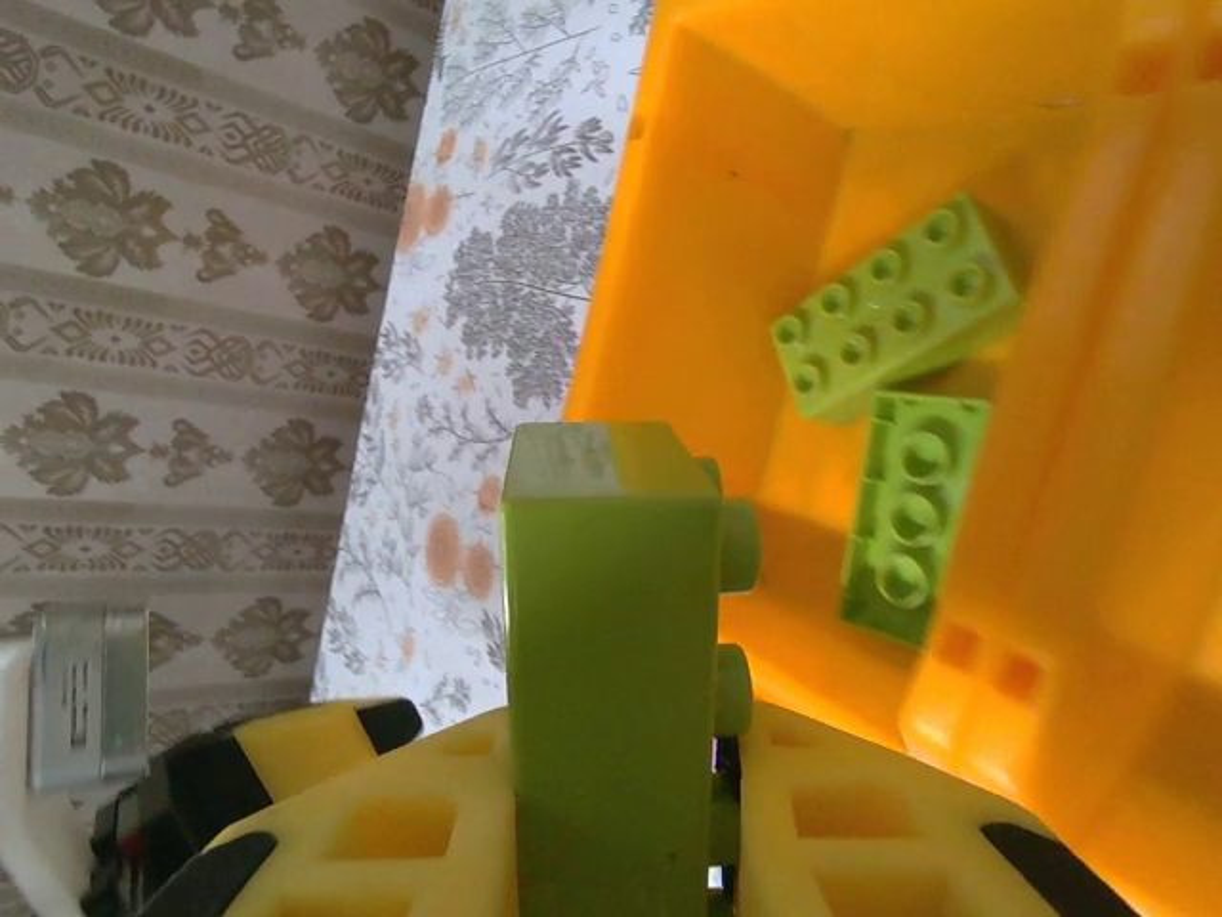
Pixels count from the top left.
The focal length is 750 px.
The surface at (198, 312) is 0.097 meters above the table.
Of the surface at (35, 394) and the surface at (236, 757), the surface at (35, 394) is higher.
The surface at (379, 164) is 0.000 meters above the table.
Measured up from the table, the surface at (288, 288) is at 0.044 meters.
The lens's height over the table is 0.198 meters.
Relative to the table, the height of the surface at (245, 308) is 0.069 meters.
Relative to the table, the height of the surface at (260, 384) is 0.052 meters.
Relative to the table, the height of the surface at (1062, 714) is 0.075 meters.
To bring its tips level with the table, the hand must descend 0.133 meters.
